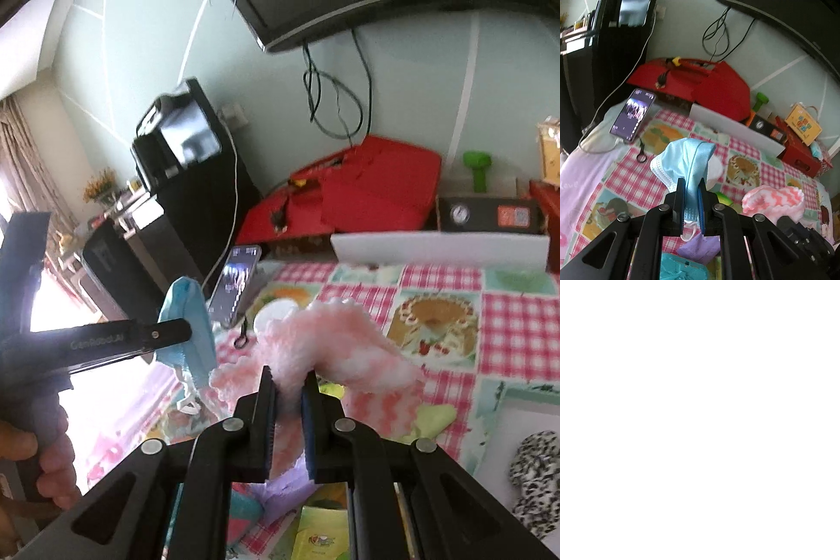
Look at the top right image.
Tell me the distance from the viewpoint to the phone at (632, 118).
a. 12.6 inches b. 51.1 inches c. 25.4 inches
a. 12.6 inches
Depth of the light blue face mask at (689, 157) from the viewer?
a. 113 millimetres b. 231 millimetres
a. 113 millimetres
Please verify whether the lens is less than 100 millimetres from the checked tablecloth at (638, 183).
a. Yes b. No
b. No
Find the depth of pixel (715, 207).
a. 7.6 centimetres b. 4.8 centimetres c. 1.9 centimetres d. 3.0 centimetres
a. 7.6 centimetres
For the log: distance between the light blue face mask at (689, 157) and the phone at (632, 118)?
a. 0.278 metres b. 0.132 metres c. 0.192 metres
a. 0.278 metres
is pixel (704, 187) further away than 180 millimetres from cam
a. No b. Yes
a. No
